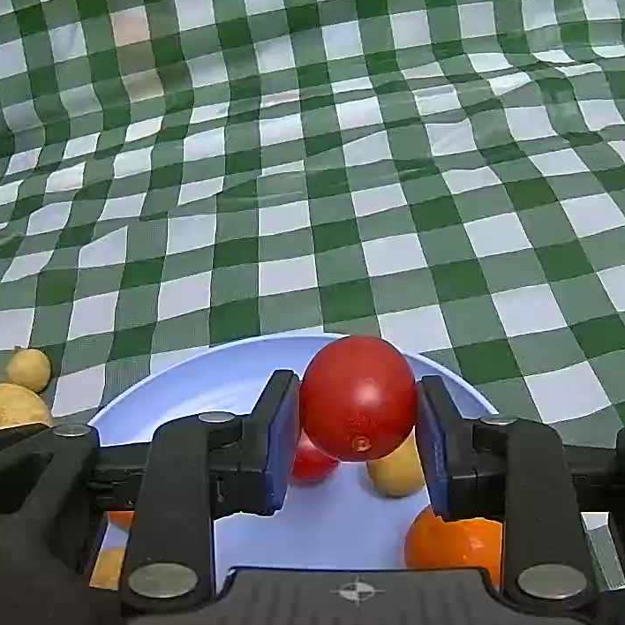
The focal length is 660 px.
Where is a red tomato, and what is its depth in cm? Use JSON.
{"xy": [357, 385], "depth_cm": 13.7}
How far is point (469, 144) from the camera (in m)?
0.460
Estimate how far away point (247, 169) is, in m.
0.483
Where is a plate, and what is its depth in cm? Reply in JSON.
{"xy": [337, 524], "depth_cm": 24.5}
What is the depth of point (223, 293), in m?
0.371
